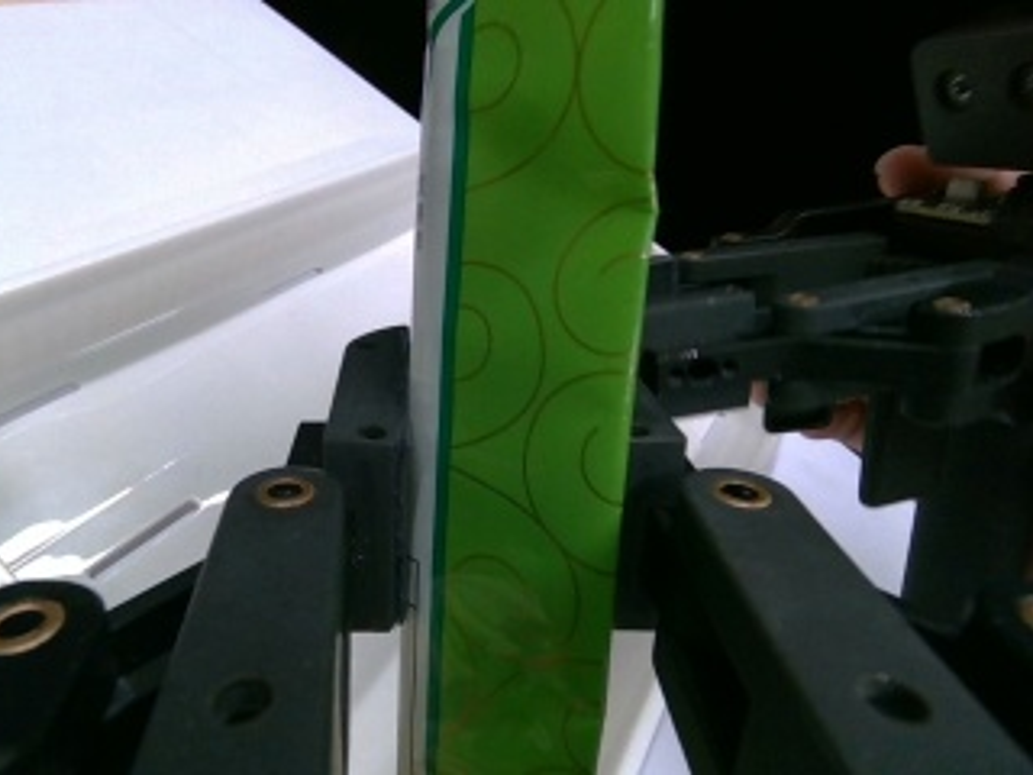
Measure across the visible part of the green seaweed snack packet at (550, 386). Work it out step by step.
True size ≈ 2.4 cm
Opposite edges: (413, 380), (629, 390)
Apparent size = √((629 − 413)² + (390 − 380)²) = 216 px
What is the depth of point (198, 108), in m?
0.353
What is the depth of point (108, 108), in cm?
32.3
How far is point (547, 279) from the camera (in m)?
0.072
